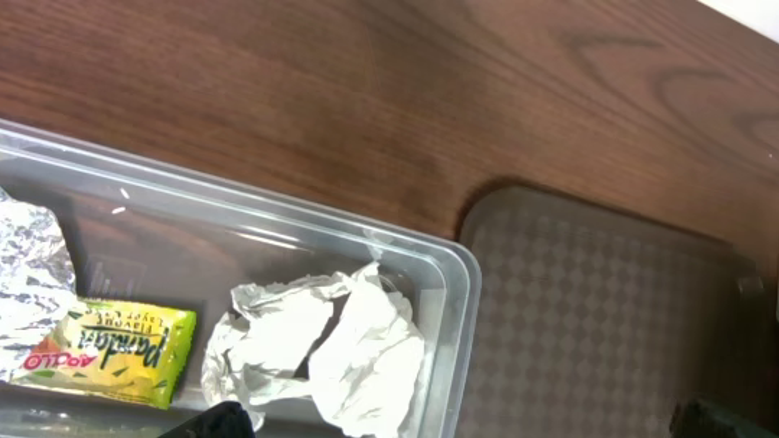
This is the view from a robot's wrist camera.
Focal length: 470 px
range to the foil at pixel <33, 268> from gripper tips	10.8 in.
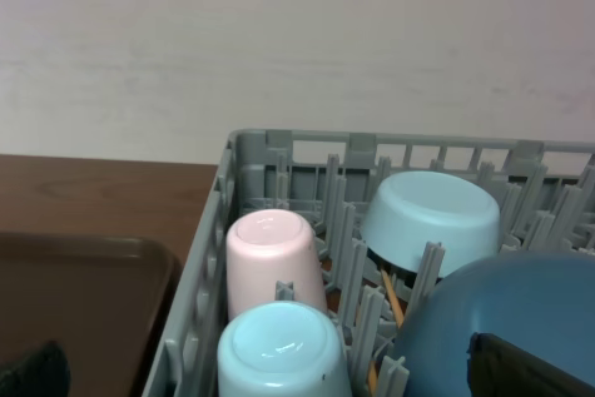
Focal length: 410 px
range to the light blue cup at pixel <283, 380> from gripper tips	3.1 in.
